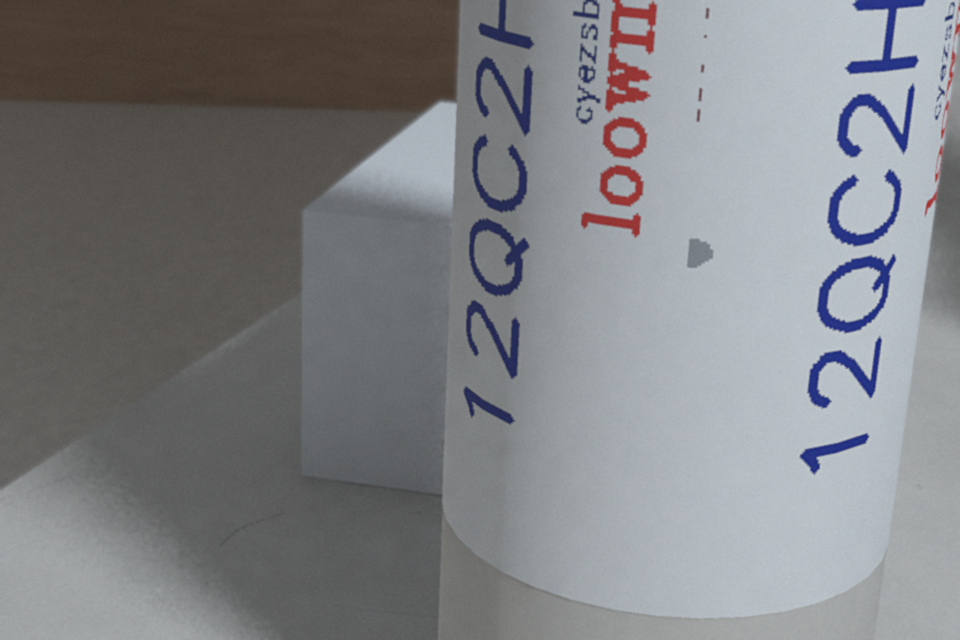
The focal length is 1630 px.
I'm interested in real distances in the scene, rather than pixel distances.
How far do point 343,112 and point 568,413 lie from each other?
3448 millimetres

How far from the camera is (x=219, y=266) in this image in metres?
2.53

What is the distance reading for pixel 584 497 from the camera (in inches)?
7.54

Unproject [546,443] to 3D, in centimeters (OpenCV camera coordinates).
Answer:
(0.8, 1.5, 19.2)

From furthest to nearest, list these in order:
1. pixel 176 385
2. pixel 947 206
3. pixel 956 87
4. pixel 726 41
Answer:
pixel 956 87
pixel 947 206
pixel 176 385
pixel 726 41

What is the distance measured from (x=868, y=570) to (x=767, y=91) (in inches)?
2.64

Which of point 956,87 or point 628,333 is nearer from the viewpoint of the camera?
point 628,333

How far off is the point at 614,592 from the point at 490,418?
26 mm

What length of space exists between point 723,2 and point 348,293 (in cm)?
14.5

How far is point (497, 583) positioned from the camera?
8.02 inches

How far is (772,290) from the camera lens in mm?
180

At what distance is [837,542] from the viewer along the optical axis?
0.646 ft

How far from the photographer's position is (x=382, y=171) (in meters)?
0.33

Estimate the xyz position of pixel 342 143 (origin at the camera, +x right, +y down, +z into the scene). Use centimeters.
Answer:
(-28.1, -36.0, 331.9)

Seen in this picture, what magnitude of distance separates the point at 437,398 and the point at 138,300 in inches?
83.29

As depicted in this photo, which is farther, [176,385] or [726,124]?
[176,385]

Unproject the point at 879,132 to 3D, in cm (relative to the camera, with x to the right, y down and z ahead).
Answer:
(4.4, -2.1, 17.9)

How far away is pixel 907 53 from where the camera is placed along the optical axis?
0.583ft

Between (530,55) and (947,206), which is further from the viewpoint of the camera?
(947,206)

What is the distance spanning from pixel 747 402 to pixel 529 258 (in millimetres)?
30

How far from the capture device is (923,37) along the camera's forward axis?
0.18m

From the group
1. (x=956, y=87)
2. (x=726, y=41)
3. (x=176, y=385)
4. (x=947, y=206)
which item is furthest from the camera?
(x=956, y=87)

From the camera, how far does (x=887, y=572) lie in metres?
0.29
